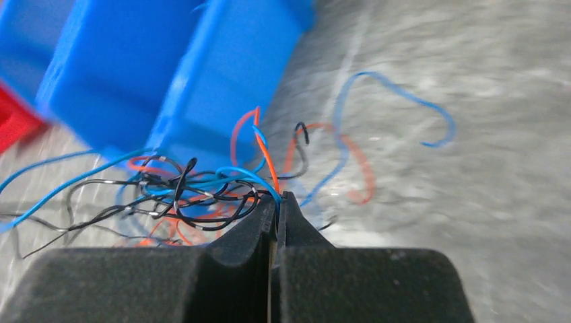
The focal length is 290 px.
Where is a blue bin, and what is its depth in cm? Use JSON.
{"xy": [161, 70], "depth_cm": 31.2}
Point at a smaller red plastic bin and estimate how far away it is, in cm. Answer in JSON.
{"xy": [20, 124], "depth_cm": 40.9}
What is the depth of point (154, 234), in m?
0.321
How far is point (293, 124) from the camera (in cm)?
27.2
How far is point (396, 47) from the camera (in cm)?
24.3
